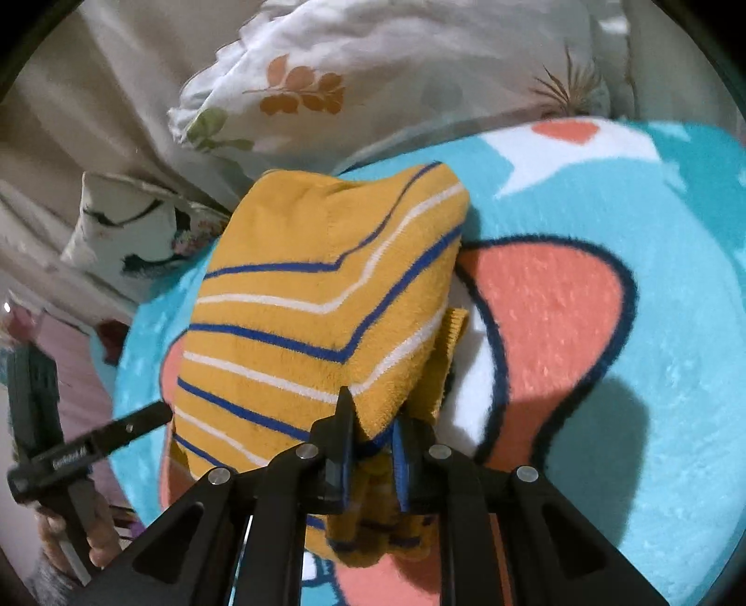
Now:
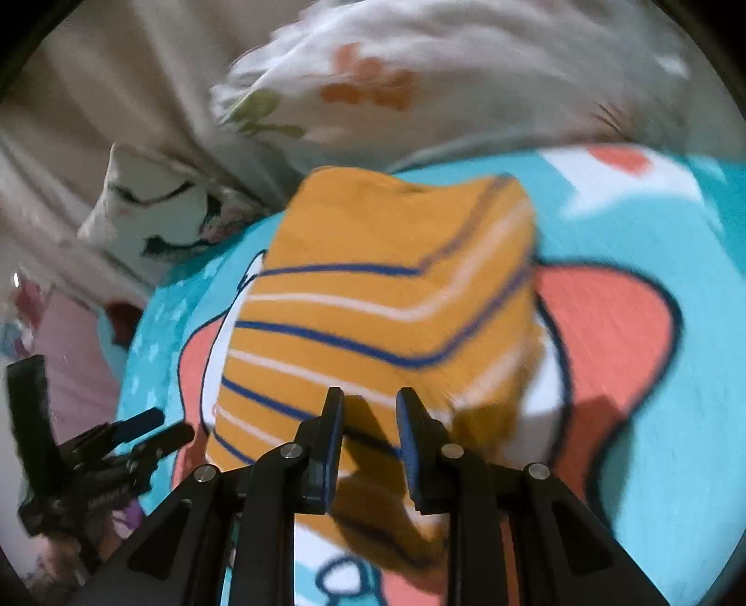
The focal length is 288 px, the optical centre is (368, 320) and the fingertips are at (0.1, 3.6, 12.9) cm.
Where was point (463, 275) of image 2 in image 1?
[371, 264]
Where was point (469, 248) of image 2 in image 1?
[381, 237]
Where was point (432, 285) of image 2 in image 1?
[343, 277]
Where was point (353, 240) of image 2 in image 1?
[283, 243]
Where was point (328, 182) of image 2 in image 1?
[268, 187]
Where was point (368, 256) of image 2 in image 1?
[292, 254]
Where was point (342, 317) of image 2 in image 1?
[267, 313]
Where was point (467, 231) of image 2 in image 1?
[384, 221]
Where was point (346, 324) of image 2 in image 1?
[271, 320]
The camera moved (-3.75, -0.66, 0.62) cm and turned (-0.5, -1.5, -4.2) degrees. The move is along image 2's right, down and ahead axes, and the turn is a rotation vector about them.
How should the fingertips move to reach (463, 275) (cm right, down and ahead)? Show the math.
In image 1: (371, 264)
Lens distortion: small
Without the rotation = (371, 264) rotated by (0.5, 1.5, 4.2) degrees = (383, 262)
Shift in x = 383 - 463 = -80 px
Pixels from centre = 383 - 368 = 15 px
Depth = (focal length * move right - pixels from centre * move ahead) / shift = (288 * (-3.75) - 15 * 0.62) / (-80) = (-1080 - 9.3) / (-80) = -1089.3 / (-80) = 13.6 cm
Right of the camera: about 4.7 cm
Down from the camera: about -2.2 cm
From the fingertips = (right, down, depth) - fingertips = (4.7, -2.2, 13.6) - (0.1, 3.6, 12.9) = (4.6, -5.8, 0.7) cm
Between the fingers? no
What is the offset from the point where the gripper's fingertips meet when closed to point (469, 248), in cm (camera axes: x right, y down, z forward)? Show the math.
In image 1: (381, 237)
Lens distortion: too large to triangulate
Depth: about 13.2 cm
Right of the camera: about 5.0 cm
Down from the camera: about -3.6 cm
From the fingertips = (right, down, depth) - fingertips = (5.0, -3.6, 13.2) - (0.1, 3.6, 12.9) = (4.9, -7.2, 0.3) cm
Between the fingers? no
